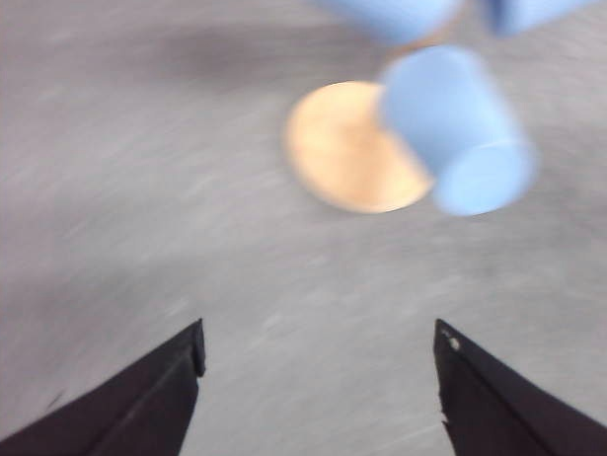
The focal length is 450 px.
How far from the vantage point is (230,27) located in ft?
1.623

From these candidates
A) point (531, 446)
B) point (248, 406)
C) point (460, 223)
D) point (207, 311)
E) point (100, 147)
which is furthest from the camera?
point (460, 223)

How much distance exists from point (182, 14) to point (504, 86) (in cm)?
38.0

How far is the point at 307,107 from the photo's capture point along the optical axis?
0.455 metres

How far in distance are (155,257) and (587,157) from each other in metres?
0.484

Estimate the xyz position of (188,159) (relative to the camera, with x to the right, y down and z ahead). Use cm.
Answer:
(-10.7, -6.4, 42.1)

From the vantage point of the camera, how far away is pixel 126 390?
90 millimetres

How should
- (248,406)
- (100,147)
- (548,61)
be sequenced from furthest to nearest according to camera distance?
(548,61) → (100,147) → (248,406)

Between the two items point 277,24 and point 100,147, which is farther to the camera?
point 277,24

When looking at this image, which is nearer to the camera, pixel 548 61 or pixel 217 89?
pixel 217 89

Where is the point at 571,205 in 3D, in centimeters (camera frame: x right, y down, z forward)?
(29.2, -2.4, 48.0)

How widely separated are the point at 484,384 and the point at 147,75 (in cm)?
44.4

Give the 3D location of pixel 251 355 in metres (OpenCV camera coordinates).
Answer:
(-0.042, 0.102, 0.360)

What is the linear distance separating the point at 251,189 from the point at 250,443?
21.4cm

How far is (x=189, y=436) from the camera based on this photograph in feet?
1.081

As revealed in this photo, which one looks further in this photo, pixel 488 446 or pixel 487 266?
pixel 487 266

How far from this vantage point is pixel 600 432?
0.244 ft

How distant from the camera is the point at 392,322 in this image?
392 millimetres

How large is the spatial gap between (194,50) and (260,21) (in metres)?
0.086

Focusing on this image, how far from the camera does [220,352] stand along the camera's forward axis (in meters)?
0.357

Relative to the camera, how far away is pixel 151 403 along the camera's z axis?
92 millimetres

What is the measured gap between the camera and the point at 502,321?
1.345 feet

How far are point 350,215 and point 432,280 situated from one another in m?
0.098
